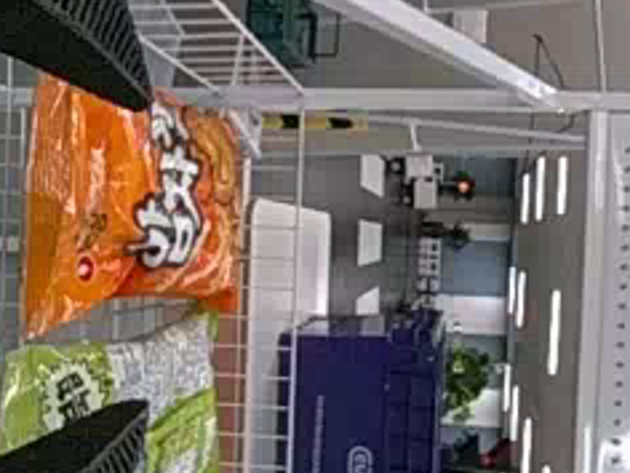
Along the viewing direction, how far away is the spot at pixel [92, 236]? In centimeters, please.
roughly 31.5 cm
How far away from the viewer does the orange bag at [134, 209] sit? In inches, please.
roughly 13.2 in
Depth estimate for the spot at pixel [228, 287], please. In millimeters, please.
roughly 496 mm
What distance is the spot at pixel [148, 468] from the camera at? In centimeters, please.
roughly 38.0 cm
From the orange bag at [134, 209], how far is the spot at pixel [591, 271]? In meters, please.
roughly 0.354 m
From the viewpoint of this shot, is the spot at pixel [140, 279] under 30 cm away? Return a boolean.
false
